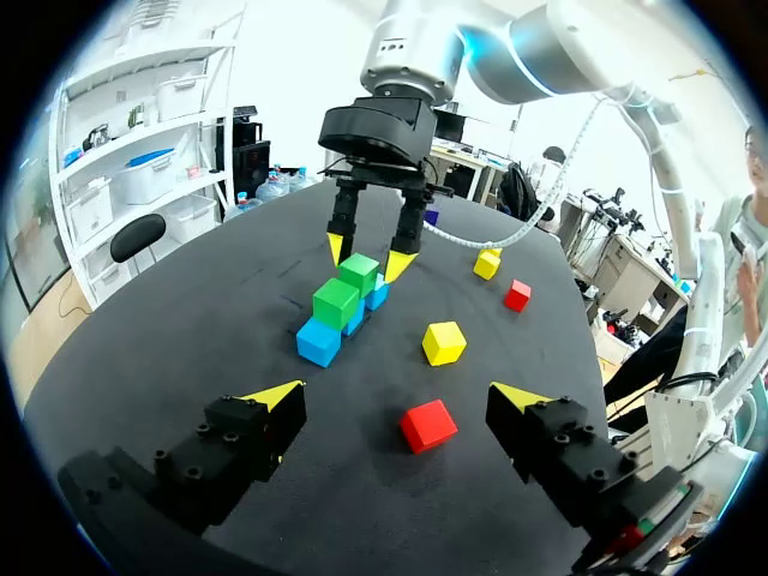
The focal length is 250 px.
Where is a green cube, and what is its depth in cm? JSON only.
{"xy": [334, 303], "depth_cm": 20.6}
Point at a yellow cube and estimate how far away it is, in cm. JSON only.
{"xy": [444, 342], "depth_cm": 23.1}
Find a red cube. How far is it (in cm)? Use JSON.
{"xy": [427, 425], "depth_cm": 16.5}
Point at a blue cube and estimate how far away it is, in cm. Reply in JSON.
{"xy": [318, 342], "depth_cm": 20.6}
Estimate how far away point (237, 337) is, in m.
0.22
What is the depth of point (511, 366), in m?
0.26
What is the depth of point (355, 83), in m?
2.19
